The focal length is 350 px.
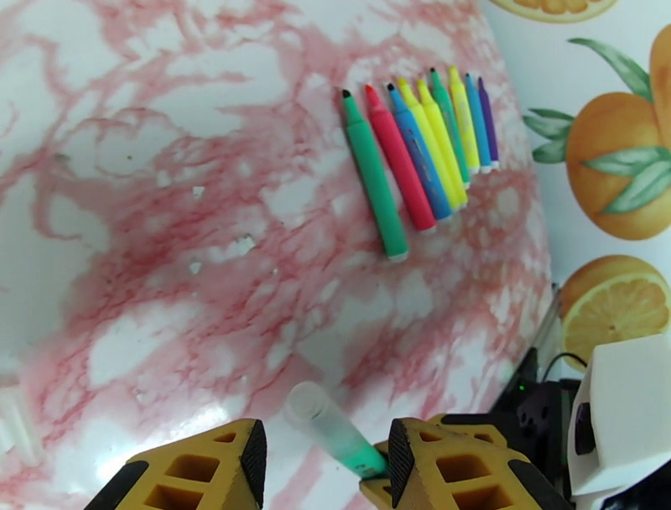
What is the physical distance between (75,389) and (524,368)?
515 mm

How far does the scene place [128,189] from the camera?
14.3 cm

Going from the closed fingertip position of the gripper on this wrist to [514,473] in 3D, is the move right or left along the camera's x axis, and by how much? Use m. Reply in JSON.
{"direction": "right", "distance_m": 0.037}

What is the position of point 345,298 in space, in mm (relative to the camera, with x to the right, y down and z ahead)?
(11, 24, 227)

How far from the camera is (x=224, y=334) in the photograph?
0.173 m

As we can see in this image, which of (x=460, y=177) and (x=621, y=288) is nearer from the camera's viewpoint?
(x=460, y=177)

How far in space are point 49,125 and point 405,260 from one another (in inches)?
9.81

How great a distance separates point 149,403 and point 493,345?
36.5 cm

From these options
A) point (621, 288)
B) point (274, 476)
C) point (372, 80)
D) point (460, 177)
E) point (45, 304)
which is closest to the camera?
point (45, 304)

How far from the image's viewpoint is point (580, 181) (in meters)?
0.504

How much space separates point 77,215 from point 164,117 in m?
0.065

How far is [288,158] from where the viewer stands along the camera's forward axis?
200 millimetres

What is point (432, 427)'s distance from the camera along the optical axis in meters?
0.080

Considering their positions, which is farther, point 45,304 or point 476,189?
point 476,189

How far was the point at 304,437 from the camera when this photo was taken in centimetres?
20.2

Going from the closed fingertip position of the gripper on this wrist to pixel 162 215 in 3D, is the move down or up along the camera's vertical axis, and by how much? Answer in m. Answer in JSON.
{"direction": "up", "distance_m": 0.069}

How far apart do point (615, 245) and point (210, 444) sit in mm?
698

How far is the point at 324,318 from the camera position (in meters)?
0.215

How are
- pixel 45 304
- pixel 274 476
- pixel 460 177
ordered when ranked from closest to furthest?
pixel 45 304 → pixel 274 476 → pixel 460 177

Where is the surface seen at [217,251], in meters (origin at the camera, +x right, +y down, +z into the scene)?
(-0.055, -0.004, 0.173)

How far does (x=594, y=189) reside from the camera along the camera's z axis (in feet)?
1.599

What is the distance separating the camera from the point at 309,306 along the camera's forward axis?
20.8cm

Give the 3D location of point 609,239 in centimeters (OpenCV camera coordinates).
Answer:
(51.9, -3.7, 49.2)

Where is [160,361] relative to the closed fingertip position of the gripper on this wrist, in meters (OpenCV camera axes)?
(-0.082, 0.000, 0.061)

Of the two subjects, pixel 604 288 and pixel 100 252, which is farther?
pixel 604 288

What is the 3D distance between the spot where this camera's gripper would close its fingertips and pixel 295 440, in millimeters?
127

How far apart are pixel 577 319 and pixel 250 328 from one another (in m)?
0.698
